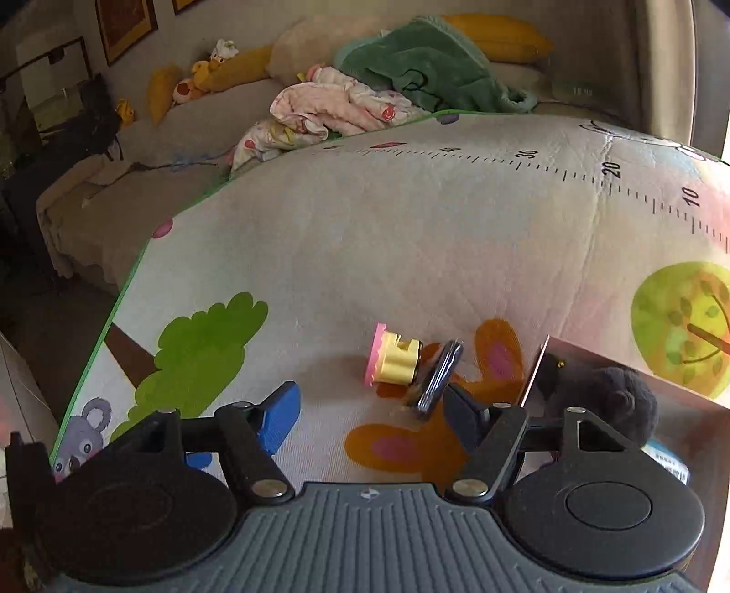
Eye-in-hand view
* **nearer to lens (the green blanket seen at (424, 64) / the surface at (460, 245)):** The surface at (460, 245).
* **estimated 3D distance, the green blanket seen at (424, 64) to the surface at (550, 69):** 32.3 cm.
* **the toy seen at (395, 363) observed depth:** 27.7 cm.
